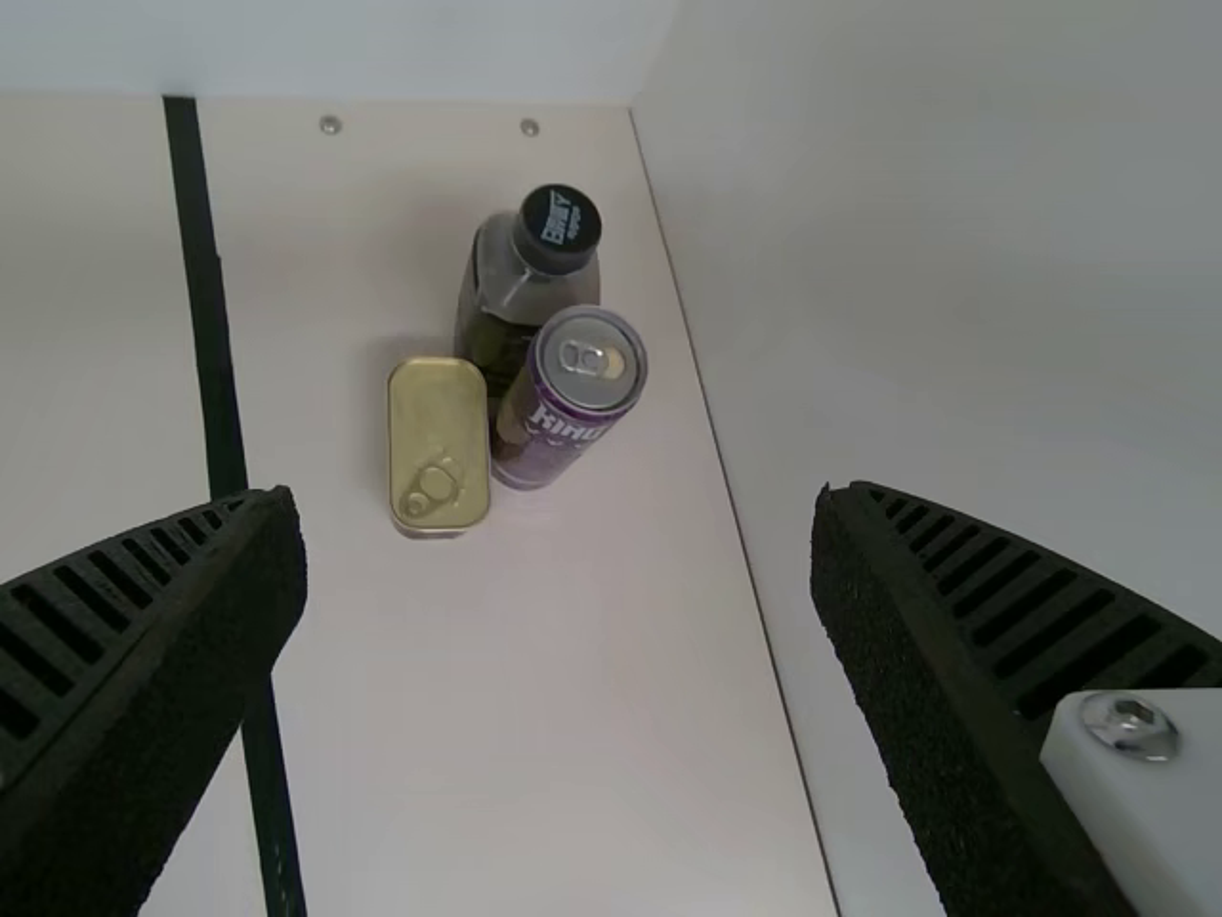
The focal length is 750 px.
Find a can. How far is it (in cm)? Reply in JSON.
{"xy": [579, 383], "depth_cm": 34.5}
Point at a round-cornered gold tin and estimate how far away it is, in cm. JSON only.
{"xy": [440, 396], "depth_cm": 42.8}
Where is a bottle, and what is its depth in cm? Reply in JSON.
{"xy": [531, 268], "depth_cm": 35.7}
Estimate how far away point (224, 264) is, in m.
0.457
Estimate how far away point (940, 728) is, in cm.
7.3
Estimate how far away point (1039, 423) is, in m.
0.307
